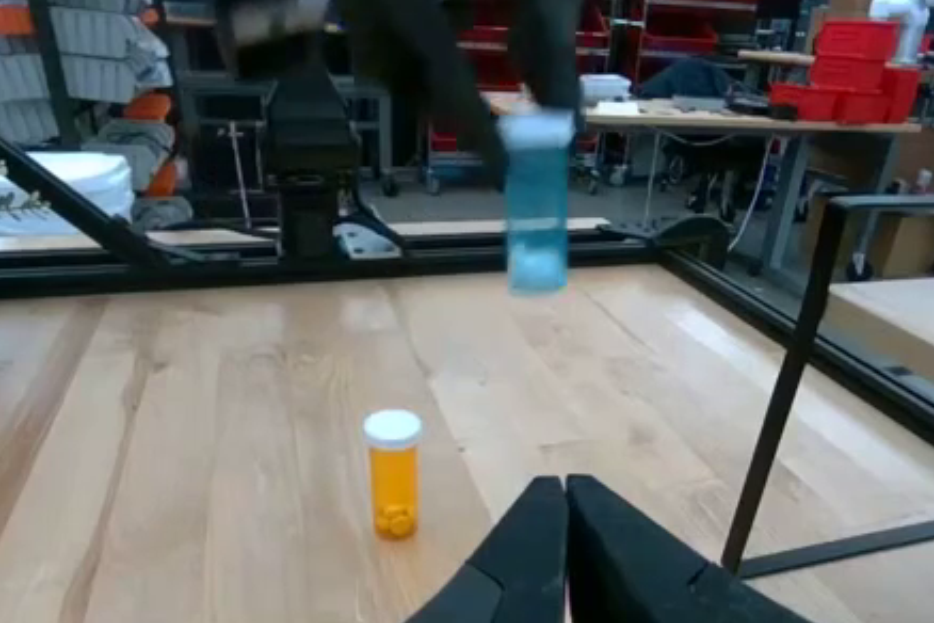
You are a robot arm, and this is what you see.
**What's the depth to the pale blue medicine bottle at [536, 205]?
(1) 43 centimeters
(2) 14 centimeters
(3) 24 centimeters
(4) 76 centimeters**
(3) 24 centimeters

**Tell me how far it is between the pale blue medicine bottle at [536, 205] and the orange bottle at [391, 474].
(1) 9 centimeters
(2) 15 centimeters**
(2) 15 centimeters

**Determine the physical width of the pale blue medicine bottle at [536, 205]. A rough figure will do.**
2 centimeters

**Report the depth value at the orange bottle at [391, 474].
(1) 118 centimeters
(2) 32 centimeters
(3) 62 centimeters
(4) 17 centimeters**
(2) 32 centimeters

